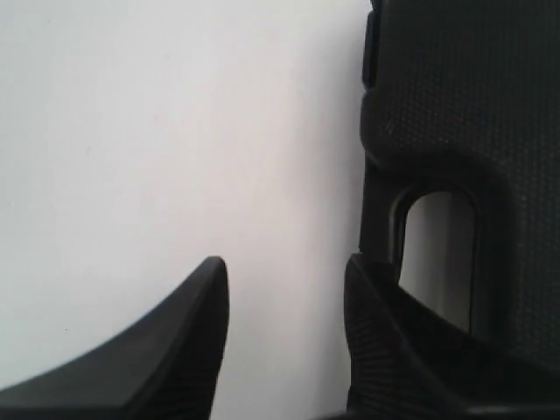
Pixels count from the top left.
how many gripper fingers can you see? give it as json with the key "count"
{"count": 2}
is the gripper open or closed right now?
the gripper is open.
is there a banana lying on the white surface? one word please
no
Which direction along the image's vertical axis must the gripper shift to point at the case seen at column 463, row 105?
Up
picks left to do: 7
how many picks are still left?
there are 7 picks left.
